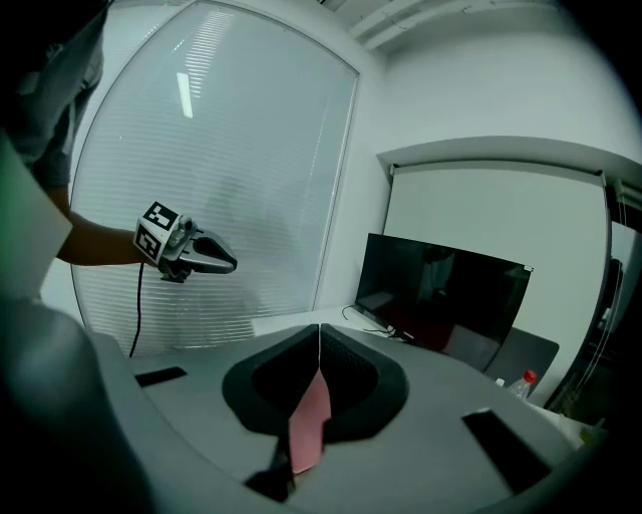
1. Is point 371,193 in excess of 2 meters from the lens?
no
2. Given 1.8 meters, is point 321,193 nearer the camera than that?
yes
3. Distance of point 339,209 from the lens (metres)?
~0.797 meters
4. Distance from camera to point 380,250: does it exceed 0.3 meters?
yes
